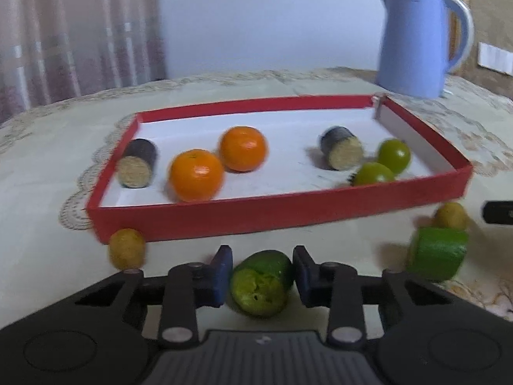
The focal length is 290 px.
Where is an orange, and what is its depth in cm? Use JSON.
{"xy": [196, 172], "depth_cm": 20.6}
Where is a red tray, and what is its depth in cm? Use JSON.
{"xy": [161, 220], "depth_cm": 17.7}
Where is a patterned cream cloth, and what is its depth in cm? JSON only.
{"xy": [25, 255], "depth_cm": 16.6}
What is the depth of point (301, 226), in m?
0.202
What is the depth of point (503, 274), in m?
0.140
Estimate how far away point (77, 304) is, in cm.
6.8
